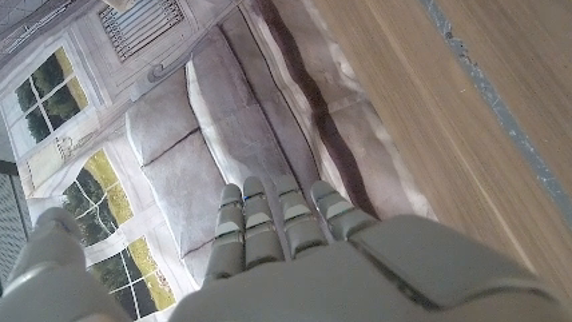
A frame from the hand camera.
Looking at the surface at [195, 58] and the surface at [488, 175], the camera sits closer to the surface at [488, 175].
The surface at [453, 98] is at a depth of 15.2 in.
From the surface at [110, 163] to the surface at [385, 27] it is 21.8 in.
The camera's distance to the surface at [110, 163] comes out to 23.2 in.
Comparing the surface at [385, 27] and the surface at [402, 163], the more distant object is the surface at [402, 163].
By my estimate, the surface at [425, 142] is 19.4 in from the camera.
The surface at [488, 175] and the surface at [425, 142] are 4.6 in apart.
